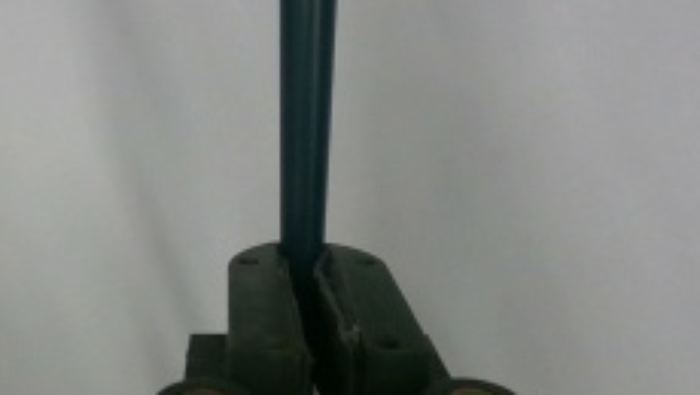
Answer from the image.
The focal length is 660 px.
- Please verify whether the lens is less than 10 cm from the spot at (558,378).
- No
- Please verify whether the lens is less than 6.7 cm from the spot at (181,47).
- No
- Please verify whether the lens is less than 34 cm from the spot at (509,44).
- Yes
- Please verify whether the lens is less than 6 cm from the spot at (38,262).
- No
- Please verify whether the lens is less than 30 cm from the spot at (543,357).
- Yes
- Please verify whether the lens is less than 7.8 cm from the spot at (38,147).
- No
